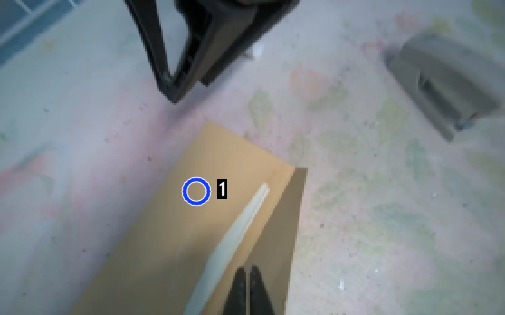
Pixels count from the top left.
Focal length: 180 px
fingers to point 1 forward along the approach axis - 3.7 inches.
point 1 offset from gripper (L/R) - 1.9 inches left.
